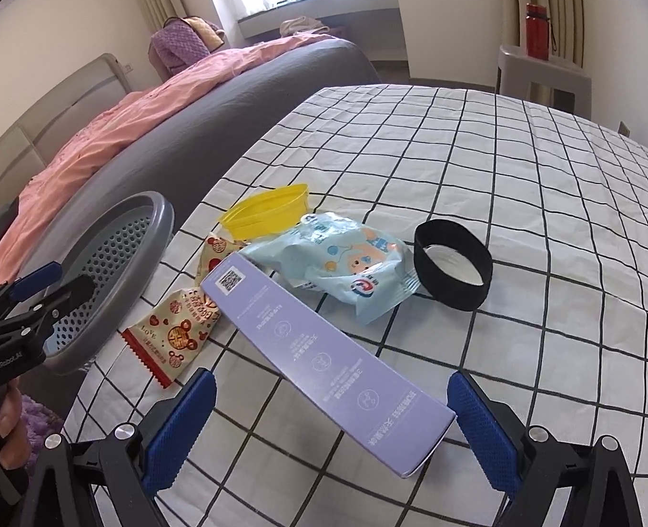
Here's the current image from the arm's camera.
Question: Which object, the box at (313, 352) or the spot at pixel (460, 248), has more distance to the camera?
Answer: the spot at pixel (460, 248)

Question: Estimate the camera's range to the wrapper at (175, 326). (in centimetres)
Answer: ~18.3 cm

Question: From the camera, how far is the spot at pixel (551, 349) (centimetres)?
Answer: ~12.5 cm

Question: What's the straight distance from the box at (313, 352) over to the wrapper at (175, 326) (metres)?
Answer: ~0.121 m

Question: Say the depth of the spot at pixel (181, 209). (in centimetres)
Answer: ~52.0 cm

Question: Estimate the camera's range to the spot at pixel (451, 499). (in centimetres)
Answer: ~9.5 cm

